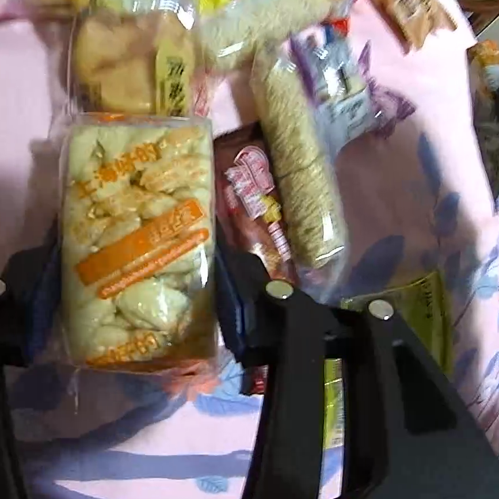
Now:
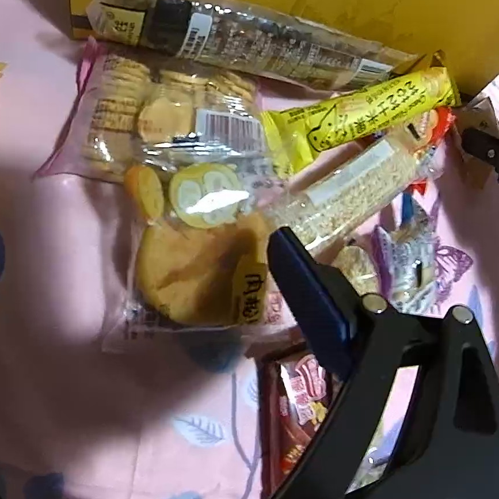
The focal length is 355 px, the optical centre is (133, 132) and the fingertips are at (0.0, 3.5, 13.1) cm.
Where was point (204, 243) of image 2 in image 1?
[129, 37]
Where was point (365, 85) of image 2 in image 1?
out of view
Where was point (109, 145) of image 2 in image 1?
out of view
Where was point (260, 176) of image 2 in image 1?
out of view
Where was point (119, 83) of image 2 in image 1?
out of view
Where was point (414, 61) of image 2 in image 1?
out of view
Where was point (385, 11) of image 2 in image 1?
out of view
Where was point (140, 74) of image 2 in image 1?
out of view
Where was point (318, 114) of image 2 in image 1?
out of view
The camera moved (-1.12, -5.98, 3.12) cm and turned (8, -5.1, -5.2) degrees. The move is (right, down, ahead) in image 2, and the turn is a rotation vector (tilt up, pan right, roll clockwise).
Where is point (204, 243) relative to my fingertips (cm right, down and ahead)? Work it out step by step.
Same point in image 1: (129, 37)
Lens distortion: small
Corrected for the turn = (129, 37) rotated by (-8, 5.1, 5.2) degrees = (167, 90)
Parallax in y = 90 - 243 = -153 px
Pixels from centre = 90 - 132 = -42 px
Depth = (focal length · move down - pixels from centre · move ahead) / parallax = (355 · (-5.98) - (-42) · 3.12) / (-153) = (-2122.9 - (-131.04)) / (-153) = -1991.86 / (-153) = 13.0 cm
Right of the camera ≈ 2.7 cm
Down from the camera ≈ 4.3 cm
From the fingertips = (right, down, depth) - fingertips = (2.7, 4.3, 13.0) - (0.0, 3.5, 13.1) = (2.7, 0.8, -0.1) cm
Between the fingers? maybe
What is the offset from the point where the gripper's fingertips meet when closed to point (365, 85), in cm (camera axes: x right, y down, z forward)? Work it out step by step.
Same point in image 1: out of view, so can't triangulate
Estimated depth ≈ 16.0 cm
Right of the camera ≈ 12.5 cm
Down from the camera ≈ -2.5 cm
From the fingertips = (right, down, depth) - fingertips = (12.5, -2.5, 16.0) - (0.0, 3.5, 13.1) = (12.5, -6.0, 2.9) cm
Between the fingers? no
